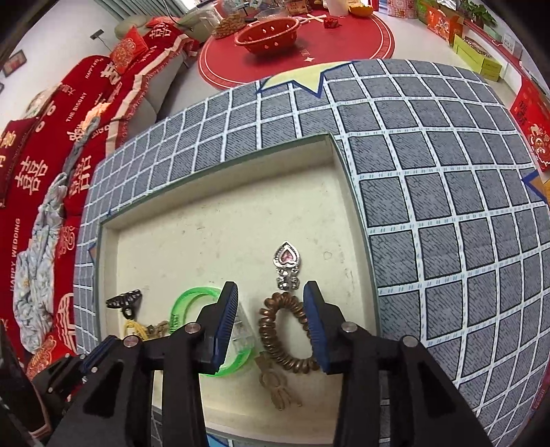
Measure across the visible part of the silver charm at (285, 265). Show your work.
True span ~ 1.7 cm
Endpoints: (275, 265), (299, 265)
Span in pixels = 299 - 275 = 24 px
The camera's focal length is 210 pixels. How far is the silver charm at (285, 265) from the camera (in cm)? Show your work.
Distance = focal length * true span / span in pixels = 210 * 1.7 / 24 = 14.9 cm
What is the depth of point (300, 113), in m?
0.181
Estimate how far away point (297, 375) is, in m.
0.126
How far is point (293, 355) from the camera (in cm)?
13.2
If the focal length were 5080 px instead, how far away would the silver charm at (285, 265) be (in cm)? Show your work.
Distance = focal length * true span / span in pixels = 5080 * 1.7 / 24 = 359.8 cm
